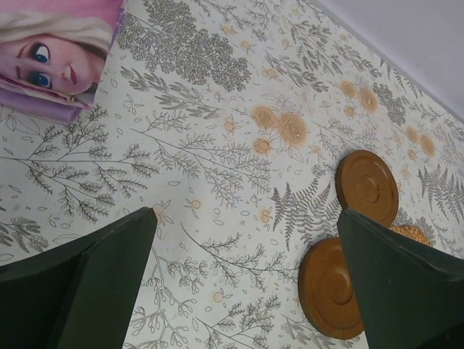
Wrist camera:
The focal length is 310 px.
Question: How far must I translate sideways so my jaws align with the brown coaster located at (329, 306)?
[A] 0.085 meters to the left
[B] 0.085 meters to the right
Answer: B

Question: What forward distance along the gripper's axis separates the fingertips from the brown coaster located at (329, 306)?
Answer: 0.022 meters

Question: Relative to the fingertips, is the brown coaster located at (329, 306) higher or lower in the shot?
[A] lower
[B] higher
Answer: A

